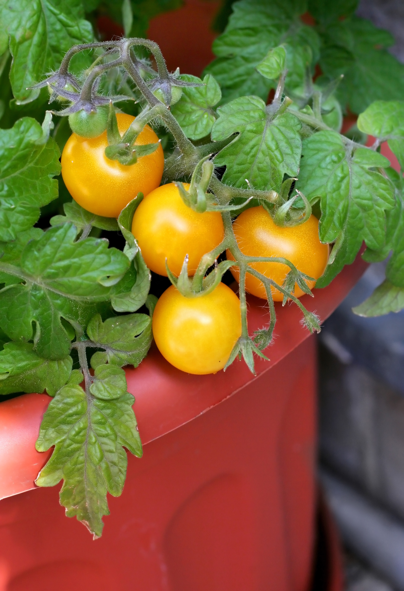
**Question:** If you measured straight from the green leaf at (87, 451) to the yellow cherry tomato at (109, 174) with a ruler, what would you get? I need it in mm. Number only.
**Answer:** 74

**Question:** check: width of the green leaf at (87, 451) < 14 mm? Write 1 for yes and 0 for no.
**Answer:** 0

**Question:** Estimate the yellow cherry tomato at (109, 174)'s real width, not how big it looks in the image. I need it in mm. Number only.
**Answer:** 27

